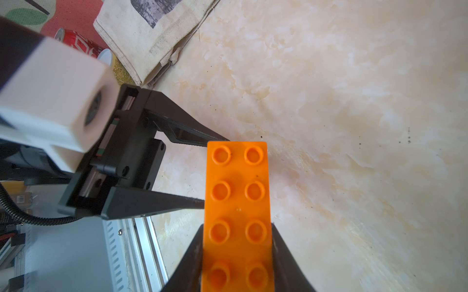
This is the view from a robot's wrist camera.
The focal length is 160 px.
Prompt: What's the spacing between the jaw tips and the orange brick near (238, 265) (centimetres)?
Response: 2.7 centimetres

